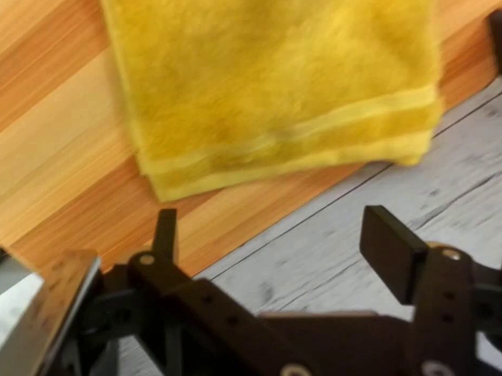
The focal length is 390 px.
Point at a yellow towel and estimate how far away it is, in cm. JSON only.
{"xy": [279, 79], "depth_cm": 23.1}
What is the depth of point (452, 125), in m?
0.260
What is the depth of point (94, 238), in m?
0.277
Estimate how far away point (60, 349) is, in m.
0.084
